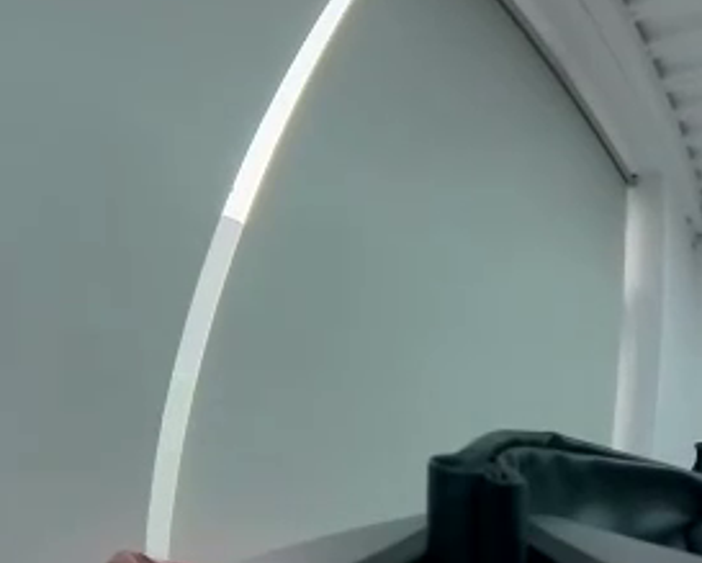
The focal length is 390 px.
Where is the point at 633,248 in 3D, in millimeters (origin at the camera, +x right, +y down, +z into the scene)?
(1470, -221, 1699)

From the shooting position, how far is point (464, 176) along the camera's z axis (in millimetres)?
1044

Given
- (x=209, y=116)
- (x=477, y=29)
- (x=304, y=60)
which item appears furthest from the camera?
(x=477, y=29)

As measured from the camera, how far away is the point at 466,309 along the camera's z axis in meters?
1.011

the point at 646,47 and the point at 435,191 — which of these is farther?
the point at 646,47

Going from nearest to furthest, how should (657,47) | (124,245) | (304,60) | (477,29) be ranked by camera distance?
(124,245)
(304,60)
(477,29)
(657,47)

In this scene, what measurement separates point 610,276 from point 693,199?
46.69 inches

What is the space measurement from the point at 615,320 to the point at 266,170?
1708 mm

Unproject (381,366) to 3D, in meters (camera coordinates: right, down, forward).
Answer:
(0.064, 0.187, 0.852)

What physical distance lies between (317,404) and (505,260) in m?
0.718

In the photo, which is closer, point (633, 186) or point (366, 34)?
point (366, 34)

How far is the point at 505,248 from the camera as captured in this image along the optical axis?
3.700 ft

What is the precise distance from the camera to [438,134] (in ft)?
3.296

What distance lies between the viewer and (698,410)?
177.9 cm

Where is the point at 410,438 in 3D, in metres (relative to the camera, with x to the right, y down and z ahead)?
(0.128, 0.373, 0.873)

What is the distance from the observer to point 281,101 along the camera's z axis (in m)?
0.774

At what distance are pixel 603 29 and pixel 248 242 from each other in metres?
1.584

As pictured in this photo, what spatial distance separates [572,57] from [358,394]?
5.079ft

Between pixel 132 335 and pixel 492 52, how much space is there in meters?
1.283

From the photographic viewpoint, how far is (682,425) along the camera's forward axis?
1636 mm

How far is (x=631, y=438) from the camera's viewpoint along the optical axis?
1.383m

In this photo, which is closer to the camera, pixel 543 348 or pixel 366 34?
pixel 366 34

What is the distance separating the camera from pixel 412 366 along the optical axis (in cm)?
89.7
